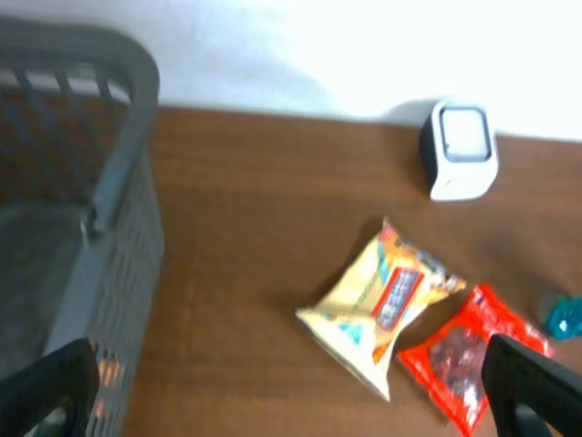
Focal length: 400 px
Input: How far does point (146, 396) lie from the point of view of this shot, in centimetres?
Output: 43.8 cm
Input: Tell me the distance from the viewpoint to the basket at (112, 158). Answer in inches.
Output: 9.8 in
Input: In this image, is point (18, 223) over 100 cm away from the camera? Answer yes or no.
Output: No
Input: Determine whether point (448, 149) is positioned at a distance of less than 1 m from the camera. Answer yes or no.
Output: Yes
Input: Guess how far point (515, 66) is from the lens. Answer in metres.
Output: 0.550 m
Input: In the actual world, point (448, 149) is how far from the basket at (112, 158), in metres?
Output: 0.456 m
